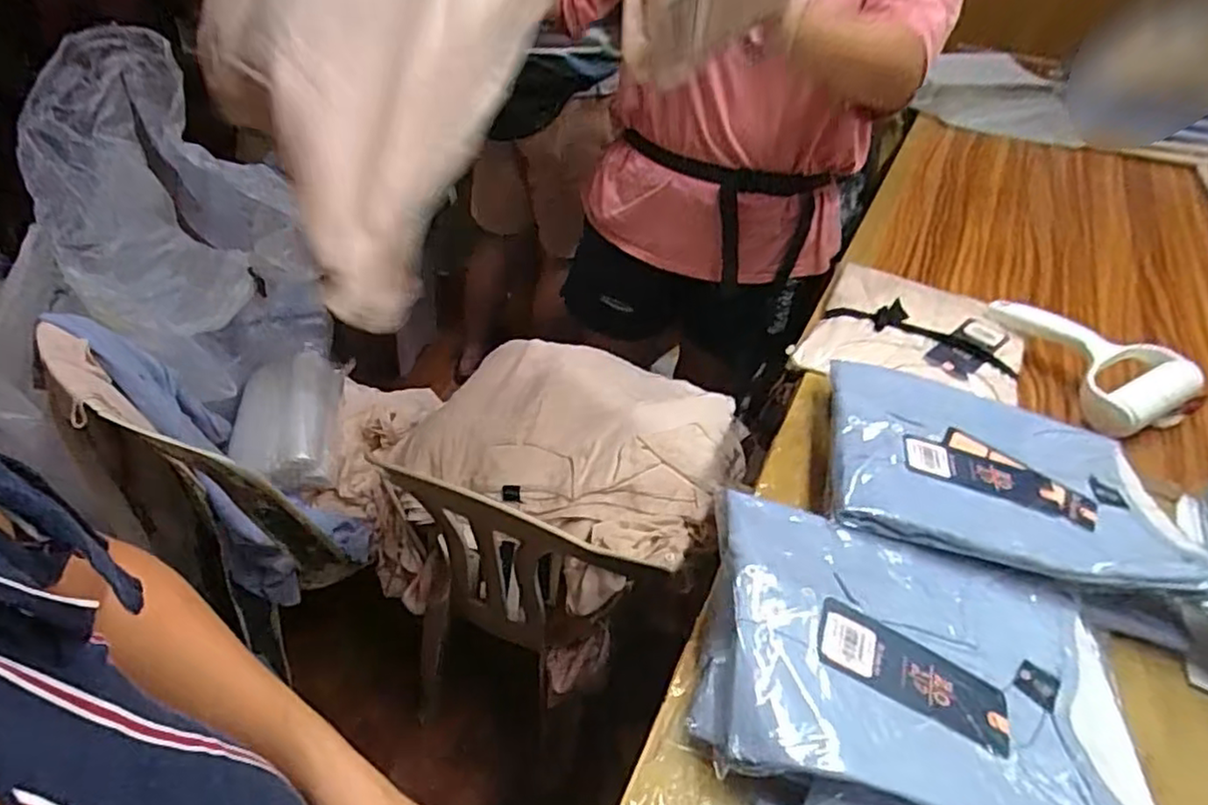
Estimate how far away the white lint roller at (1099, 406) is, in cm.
70.7
